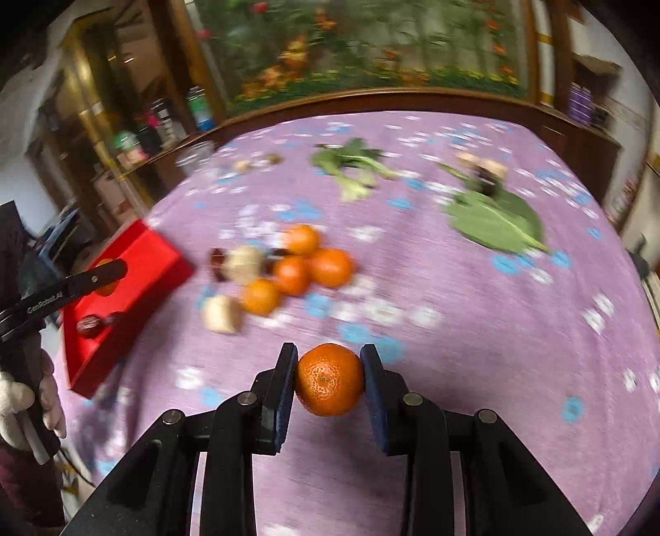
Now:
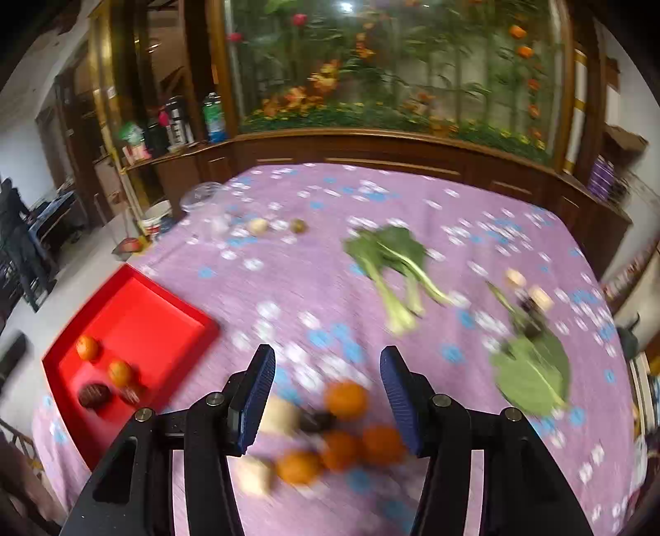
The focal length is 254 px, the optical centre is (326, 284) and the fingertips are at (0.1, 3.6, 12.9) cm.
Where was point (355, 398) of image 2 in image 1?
[309, 235]
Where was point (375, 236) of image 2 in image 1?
[336, 150]
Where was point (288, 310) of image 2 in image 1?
[264, 206]
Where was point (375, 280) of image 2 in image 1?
[334, 175]
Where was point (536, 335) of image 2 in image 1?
[494, 192]
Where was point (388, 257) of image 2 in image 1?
[345, 160]
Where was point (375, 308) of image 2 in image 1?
[333, 190]
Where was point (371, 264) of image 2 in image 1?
[330, 166]
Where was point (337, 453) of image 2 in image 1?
[295, 279]
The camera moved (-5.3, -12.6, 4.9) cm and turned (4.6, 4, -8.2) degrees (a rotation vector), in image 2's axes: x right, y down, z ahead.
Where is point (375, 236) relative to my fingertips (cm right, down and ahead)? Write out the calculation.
Same point in image 1: (336, 150)
Lens distortion: too large to triangulate
Depth ≈ 34.9 cm
Right of the camera ≈ 7.0 cm
Down from the camera ≈ -6.9 cm
From the fingertips = (right, down, depth) - fingertips = (7.0, -6.9, 34.9) - (0.1, 3.6, 12.9) = (6.9, -10.5, 22.0) cm
Between the fingers? no
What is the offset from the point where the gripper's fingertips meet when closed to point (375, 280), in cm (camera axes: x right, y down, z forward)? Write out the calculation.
Same point in image 1: (334, 175)
Lens distortion: too large to triangulate
Depth ≈ 30.1 cm
Right of the camera = (x - centre x) · depth / focal length = (375 - 326) · 30.1 / 254 = 5.8 cm
Down from the camera = (y - centre y) · depth / focal length = (280 - 284) · 30.1 / 254 = -0.5 cm
From the fingertips = (right, down, depth) - fingertips = (5.8, -0.5, 30.1) - (0.1, 3.6, 12.9) = (5.7, -4.1, 17.2) cm
Between the fingers? no
